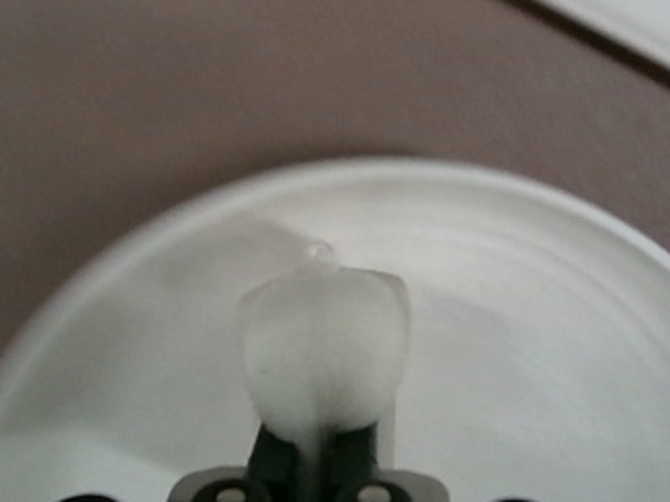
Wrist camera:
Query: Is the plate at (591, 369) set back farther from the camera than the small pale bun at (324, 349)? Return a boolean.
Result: True
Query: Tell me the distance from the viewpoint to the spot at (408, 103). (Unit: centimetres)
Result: 18.4
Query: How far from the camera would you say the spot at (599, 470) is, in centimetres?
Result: 19.7
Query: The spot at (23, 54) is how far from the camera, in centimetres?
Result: 18.1
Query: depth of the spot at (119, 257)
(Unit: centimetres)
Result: 17.3
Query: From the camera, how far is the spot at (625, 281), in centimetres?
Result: 18.0
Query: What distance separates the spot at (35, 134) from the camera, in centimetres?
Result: 18.4
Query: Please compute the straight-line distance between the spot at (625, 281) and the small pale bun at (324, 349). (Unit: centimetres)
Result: 7.9
